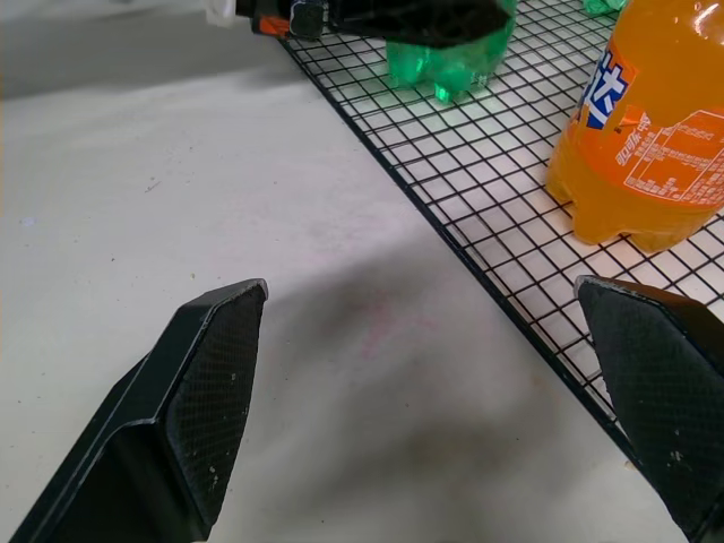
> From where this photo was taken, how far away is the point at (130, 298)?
15 cm.
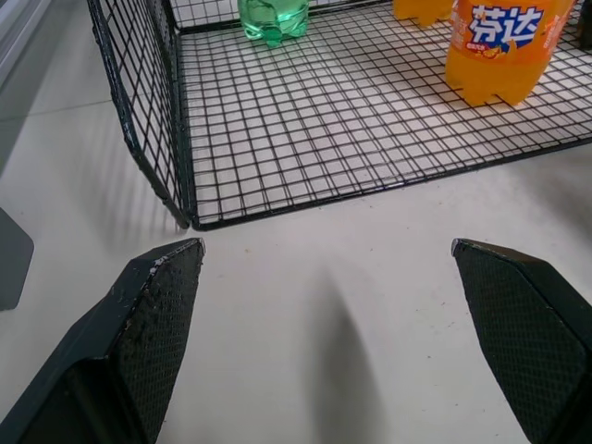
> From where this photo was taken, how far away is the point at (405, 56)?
30 cm.
